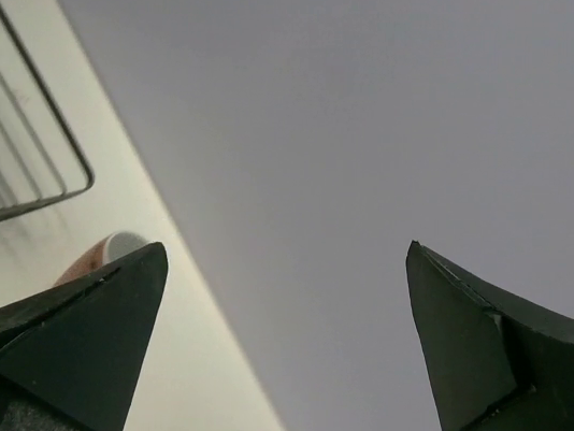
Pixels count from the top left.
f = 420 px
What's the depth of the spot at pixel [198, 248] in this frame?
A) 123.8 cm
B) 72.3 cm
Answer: B
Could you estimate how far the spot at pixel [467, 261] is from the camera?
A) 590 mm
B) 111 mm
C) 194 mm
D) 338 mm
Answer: A
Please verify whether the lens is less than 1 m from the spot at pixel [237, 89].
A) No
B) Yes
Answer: B
